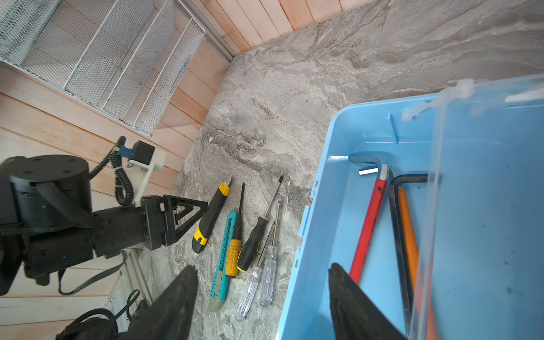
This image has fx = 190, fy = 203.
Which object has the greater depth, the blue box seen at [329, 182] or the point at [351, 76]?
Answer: The point at [351, 76].
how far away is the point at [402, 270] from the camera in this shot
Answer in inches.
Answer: ~7.3 inches.
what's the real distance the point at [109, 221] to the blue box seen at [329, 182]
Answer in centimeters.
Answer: ~28.2 centimeters.
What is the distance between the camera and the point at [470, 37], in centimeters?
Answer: ~23.1 centimeters.
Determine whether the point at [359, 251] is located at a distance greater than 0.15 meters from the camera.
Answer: Yes.
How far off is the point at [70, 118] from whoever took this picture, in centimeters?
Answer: ~48.9 centimeters.
